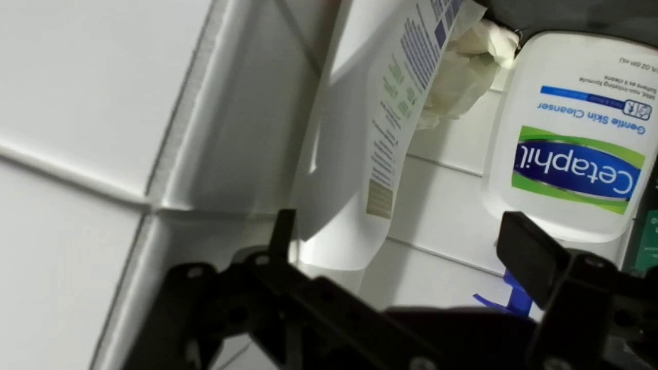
(1) What's the camera's distance to the surface at (222, 35) (centimetres)? Answer in JSON.
Solution: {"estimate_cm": 10.5}
(2) What's the camera's distance to the surface at (231, 50) (centimetres)? Answer in JSON.
Solution: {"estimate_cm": 10.7}
(3) What's the camera's distance to the surface at (249, 208) (centimetres)? Answer in JSON.
Solution: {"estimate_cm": 14.3}
(4) What's the camera's distance to the surface at (321, 102) (centimetres)? Answer in JSON.
Solution: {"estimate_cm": 15.5}
